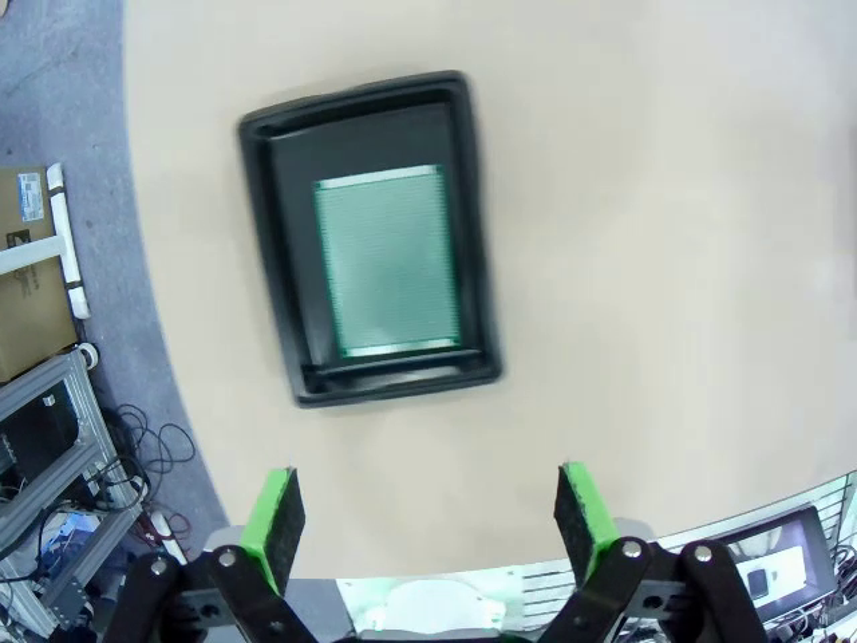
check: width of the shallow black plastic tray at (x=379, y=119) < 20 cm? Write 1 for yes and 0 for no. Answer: 1
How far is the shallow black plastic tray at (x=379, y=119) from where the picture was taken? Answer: 0.276 m
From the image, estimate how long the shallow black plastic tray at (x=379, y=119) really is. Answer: 0.188 m
